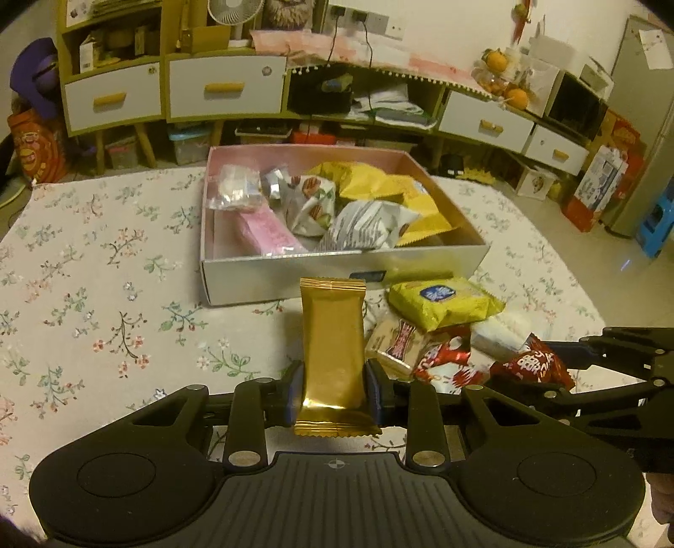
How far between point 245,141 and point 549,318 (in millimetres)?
1032

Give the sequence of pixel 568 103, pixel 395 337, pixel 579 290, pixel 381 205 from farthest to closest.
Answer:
pixel 568 103, pixel 579 290, pixel 381 205, pixel 395 337

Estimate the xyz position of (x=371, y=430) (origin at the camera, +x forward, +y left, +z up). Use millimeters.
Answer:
(127, -14, -60)

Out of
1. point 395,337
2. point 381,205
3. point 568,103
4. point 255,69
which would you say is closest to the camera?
point 395,337

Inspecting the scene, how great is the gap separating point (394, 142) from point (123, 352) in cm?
114.1

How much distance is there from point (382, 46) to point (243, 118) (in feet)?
1.765

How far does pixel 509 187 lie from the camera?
1.336 m

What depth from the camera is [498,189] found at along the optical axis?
128.9cm

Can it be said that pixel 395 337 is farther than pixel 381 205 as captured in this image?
No

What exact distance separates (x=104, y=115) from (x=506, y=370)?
119.1cm

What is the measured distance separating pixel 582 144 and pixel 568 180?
229 millimetres

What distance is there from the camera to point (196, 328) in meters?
0.220

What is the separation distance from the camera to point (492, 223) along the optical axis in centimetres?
40.2

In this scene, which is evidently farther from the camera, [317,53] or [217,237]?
[317,53]

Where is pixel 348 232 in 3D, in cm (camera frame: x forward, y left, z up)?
(25.4, -0.8, 4.8)

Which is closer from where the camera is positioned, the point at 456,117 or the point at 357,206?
the point at 357,206

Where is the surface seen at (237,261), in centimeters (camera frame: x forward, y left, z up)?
(20.4, 6.8, 2.1)

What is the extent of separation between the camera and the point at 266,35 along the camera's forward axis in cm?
73.2

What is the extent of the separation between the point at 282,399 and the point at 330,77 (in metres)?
1.006

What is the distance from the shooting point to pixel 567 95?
0.892 m

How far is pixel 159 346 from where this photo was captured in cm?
20.3

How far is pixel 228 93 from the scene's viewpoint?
0.792 meters

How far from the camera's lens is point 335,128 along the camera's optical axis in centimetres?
99.9
